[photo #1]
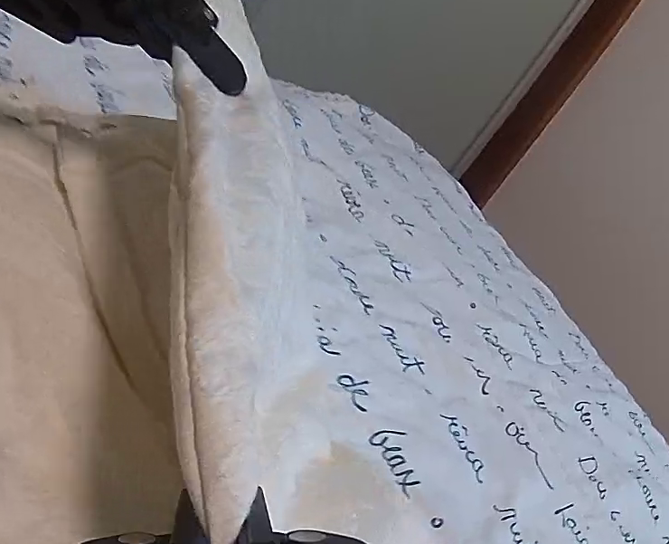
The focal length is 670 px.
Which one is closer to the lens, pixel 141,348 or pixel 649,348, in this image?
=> Checking pixel 141,348 against pixel 649,348, the one with less depth is pixel 141,348.
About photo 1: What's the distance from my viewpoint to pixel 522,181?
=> In camera coordinates, pixel 522,181 has a depth of 1.66 m.
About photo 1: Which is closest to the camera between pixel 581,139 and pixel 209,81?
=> Of pixel 581,139 and pixel 209,81, nearest the camera position is pixel 209,81.
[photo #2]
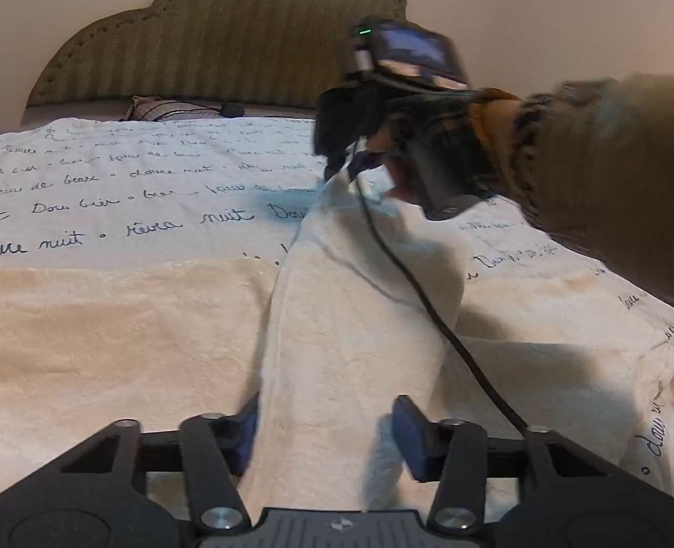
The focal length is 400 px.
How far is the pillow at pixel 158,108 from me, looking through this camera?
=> Looking through the camera, the pillow at pixel 158,108 is about 1.07 m away.
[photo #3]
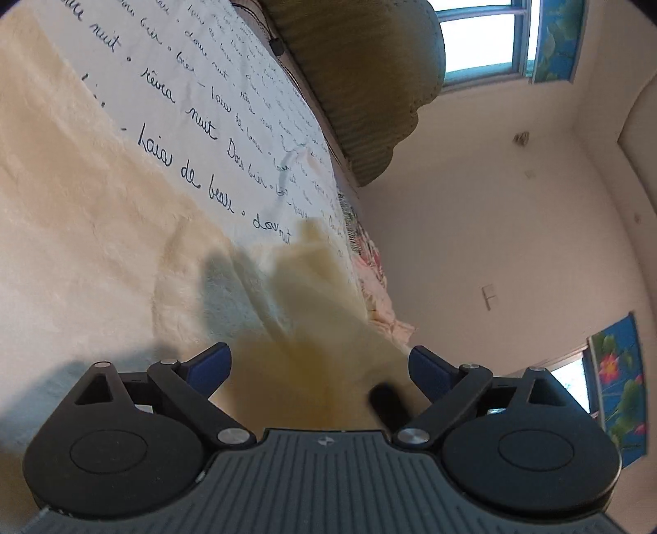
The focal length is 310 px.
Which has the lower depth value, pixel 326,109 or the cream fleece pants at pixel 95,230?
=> In this photo, of pixel 326,109 and the cream fleece pants at pixel 95,230, the one closer to the camera is the cream fleece pants at pixel 95,230.
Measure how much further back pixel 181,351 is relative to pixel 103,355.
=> Depth-wise, pixel 181,351 exceeds pixel 103,355 by 0.05 m.
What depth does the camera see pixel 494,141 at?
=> From the lens, pixel 494,141 is about 2.14 m away.
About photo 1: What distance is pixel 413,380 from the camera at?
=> The scene depth at pixel 413,380 is 0.38 m.
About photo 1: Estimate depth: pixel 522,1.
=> Relative to the camera, pixel 522,1 sits at a depth of 1.37 m.
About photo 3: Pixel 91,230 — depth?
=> Pixel 91,230 is at a depth of 0.11 m.
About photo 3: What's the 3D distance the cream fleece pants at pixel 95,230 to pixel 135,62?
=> The segment joining the cream fleece pants at pixel 95,230 and pixel 135,62 has a length of 0.16 m.
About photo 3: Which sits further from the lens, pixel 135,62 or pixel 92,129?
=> Of the two, pixel 92,129 and pixel 135,62, the farther is pixel 135,62.
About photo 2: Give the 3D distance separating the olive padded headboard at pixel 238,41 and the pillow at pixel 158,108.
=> A straight line from the olive padded headboard at pixel 238,41 to the pillow at pixel 158,108 would be 0.47 m long.
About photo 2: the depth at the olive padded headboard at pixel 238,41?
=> The scene depth at the olive padded headboard at pixel 238,41 is 1.31 m.
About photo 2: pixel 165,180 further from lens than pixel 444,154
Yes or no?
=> yes
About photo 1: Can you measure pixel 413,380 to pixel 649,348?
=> From pixel 413,380 to pixel 649,348 it is 1.22 m.
